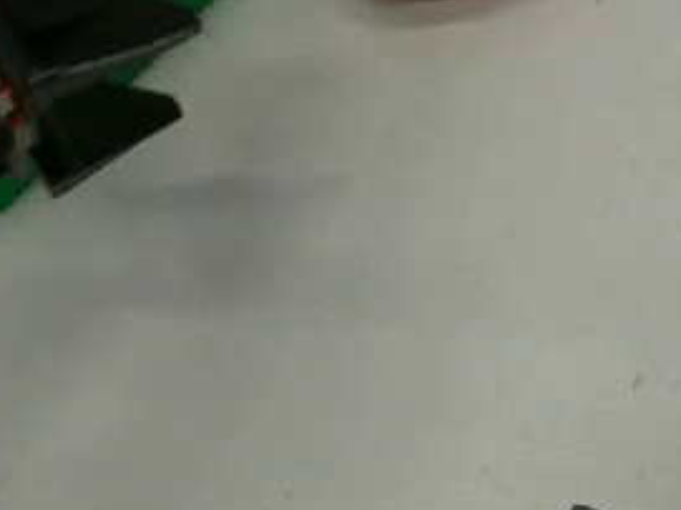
Q1. I want to know how far the point at (307, 267) is from the camera.
A1. 20.2 inches.

Q2. Find the depth of the point at (624, 337).
A2. Looks like 15.6 inches.

Q3. From the camera, how far is the point at (214, 43)?
A3. About 25.0 inches from the camera.

Q4. So how far away from us is the point at (74, 388) in this picture?
A4. Its depth is about 23.2 inches.

Q5. Is the distance from the camera to the point at (654, 320) smaller than the distance from the camera to the point at (104, 508)? (Y/N)
A5. Y

Q6. Camera-to-point at (674, 302) range?
A6. I'd say 15.4 inches.

Q7. What's the distance between the point at (654, 320) and the point at (307, 267)?
A7. About 7.3 inches.

